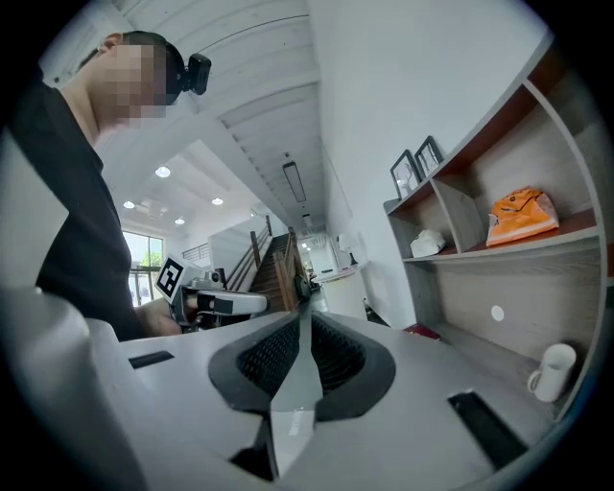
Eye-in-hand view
Pick the nearer of point (411, 310) and point (277, 181).
1: point (411, 310)
2: point (277, 181)
1
Tell me by how much point (194, 141) is farther from the camera than point (433, 324).
1: 0.64 meters
2: 1.00 meters
1
Is point (352, 112) in front of point (178, 236), as seen from the camera?
1: Yes
2: No
1
